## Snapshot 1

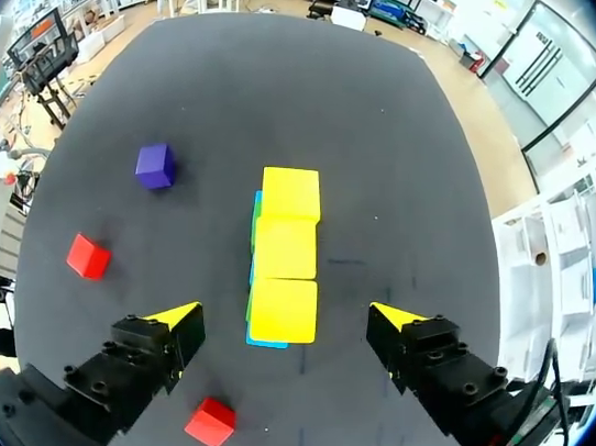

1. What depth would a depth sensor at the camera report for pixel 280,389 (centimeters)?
16.1
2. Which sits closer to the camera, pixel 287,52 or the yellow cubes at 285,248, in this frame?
yellow cubes at 285,248
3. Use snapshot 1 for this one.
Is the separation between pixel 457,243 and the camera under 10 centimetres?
No
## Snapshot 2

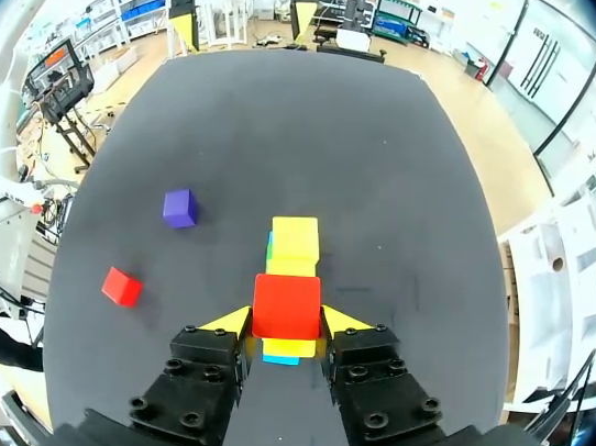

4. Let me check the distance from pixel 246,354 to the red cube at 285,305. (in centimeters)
2.9
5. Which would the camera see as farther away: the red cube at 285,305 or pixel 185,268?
pixel 185,268
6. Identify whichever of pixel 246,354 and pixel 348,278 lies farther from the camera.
pixel 348,278
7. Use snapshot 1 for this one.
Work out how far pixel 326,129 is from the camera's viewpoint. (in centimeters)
25.9
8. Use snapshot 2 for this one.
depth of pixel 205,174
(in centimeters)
27.5
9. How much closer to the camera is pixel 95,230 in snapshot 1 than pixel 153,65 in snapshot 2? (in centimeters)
167.4
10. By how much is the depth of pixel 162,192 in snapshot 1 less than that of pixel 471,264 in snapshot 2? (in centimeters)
4.9
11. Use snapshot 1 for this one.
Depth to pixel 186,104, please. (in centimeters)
23.9
